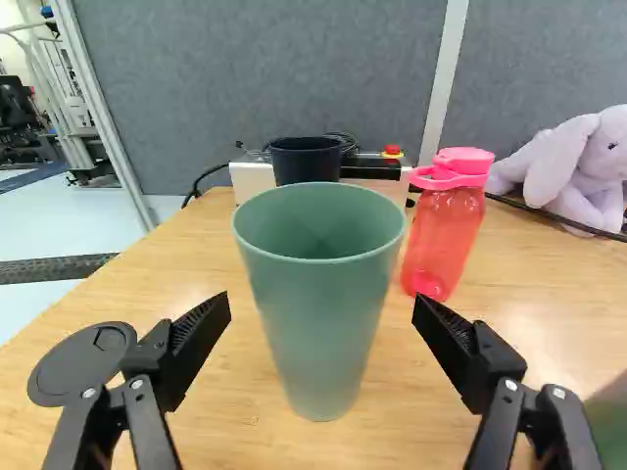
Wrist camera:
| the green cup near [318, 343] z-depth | 116 millimeters |
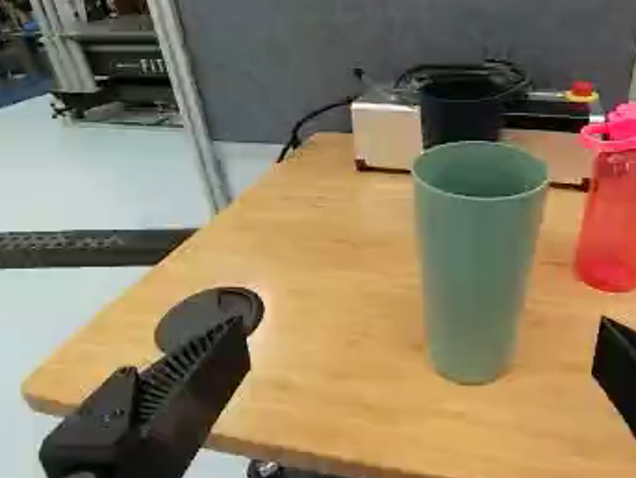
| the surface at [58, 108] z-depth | 3769 millimeters |
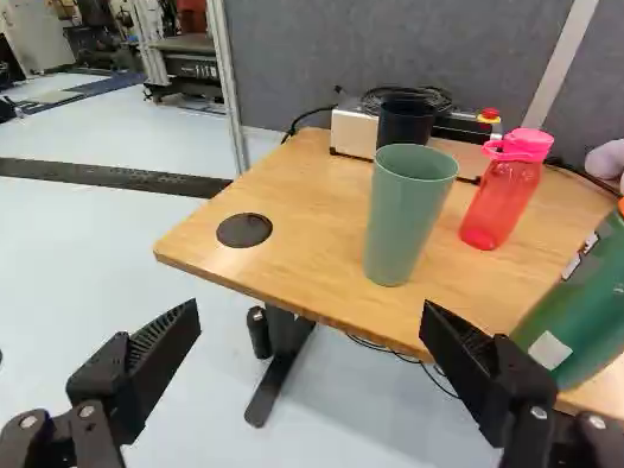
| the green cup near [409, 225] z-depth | 308 millimeters |
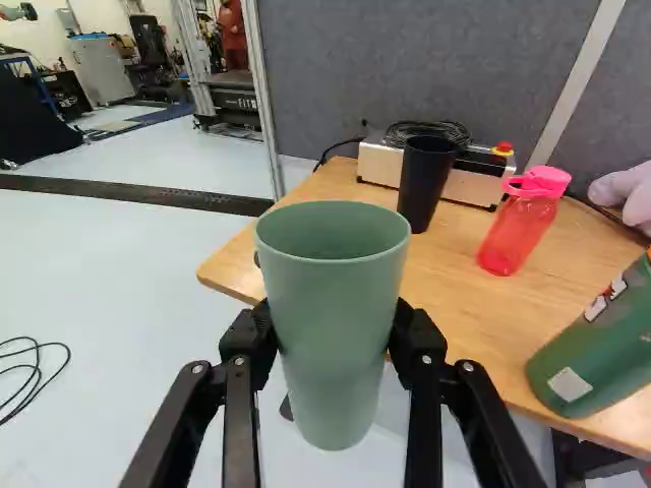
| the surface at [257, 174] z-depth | 2292 millimeters |
